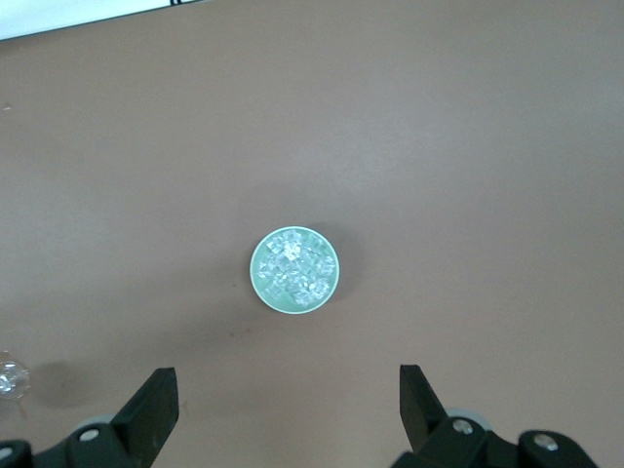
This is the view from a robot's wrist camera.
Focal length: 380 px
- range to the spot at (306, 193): 615mm
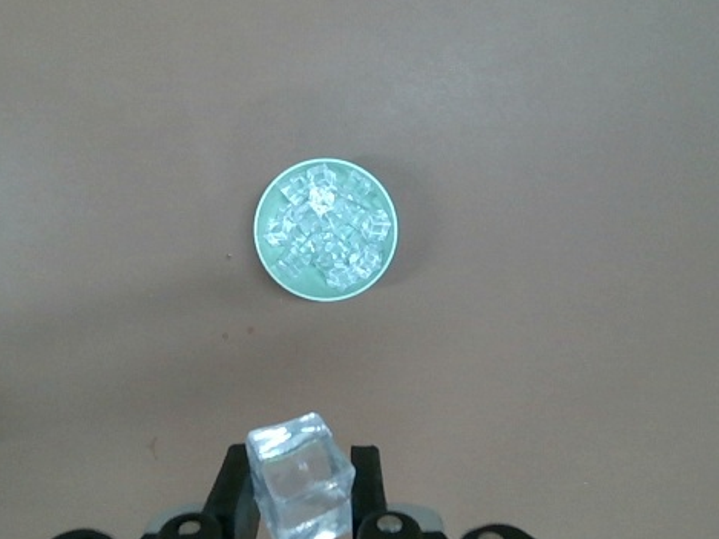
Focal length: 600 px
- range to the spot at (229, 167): 595mm
